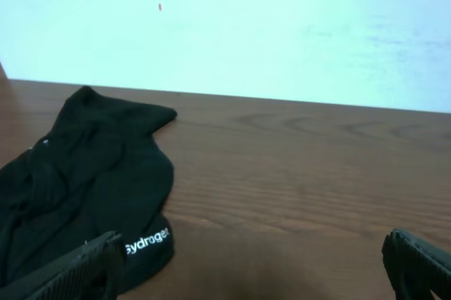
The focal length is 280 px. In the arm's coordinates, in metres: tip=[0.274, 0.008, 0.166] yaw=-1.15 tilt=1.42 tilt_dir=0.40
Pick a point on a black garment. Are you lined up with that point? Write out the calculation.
Black garment: at (83, 187)
Where the gripper would land if lowered vertically: below the picture
Offset right in the picture ~ -0.189 m
Offset up in the picture ~ 0.179 m
Picture right, in the arm's axes = (cos(yaw), sin(yaw)) = (cos(-1.15), sin(-1.15)) = (0.408, -0.913)
Picture up, in the arm's axes = (-sin(yaw), cos(yaw)) = (0.913, 0.408)
Move = offset right * picture right + offset up * picture up = -0.189 * (0.408, -0.913) + 0.179 * (0.913, 0.408) = (0.086, 0.246) m
Goal = tip + move = (0.274, 0.008) + (0.086, 0.246) = (0.360, 0.254) m
Distance to move = sqrt(0.086**2 + 0.246**2) = 0.261 m
Lined up (within 0.02 m)? 0.261 >= 0.02, so no
